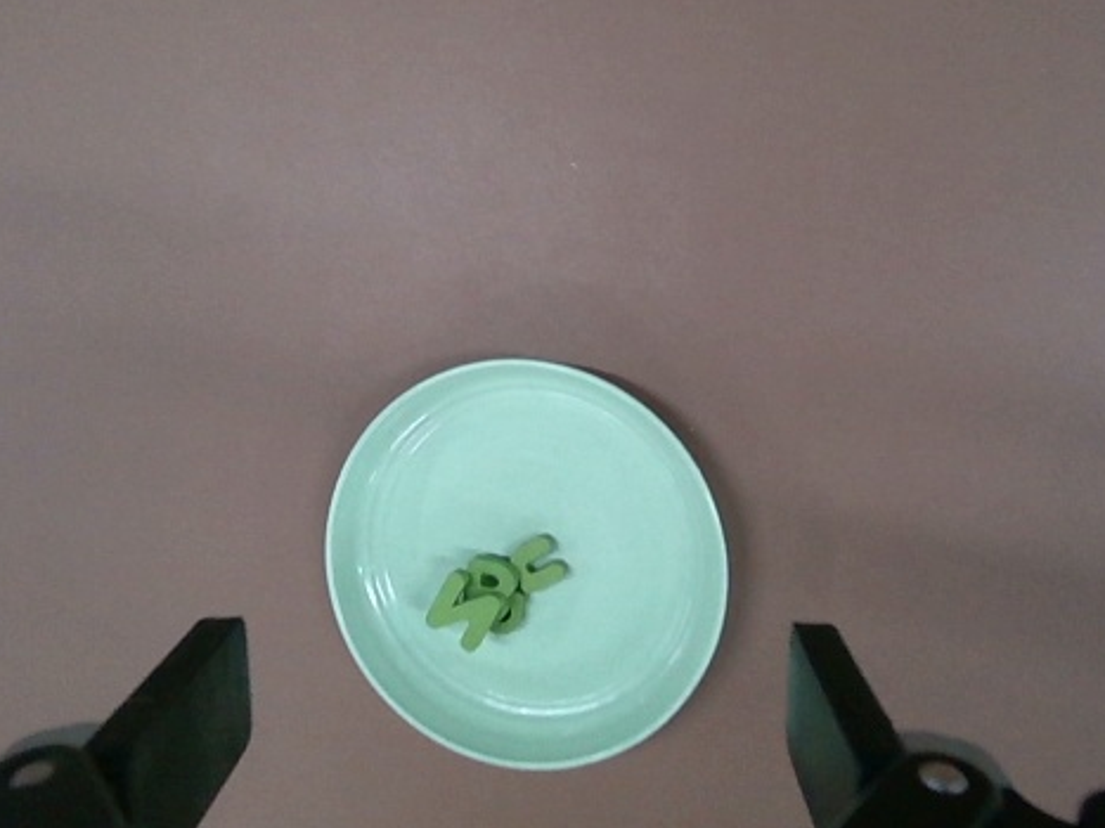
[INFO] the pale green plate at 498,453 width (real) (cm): 19.7
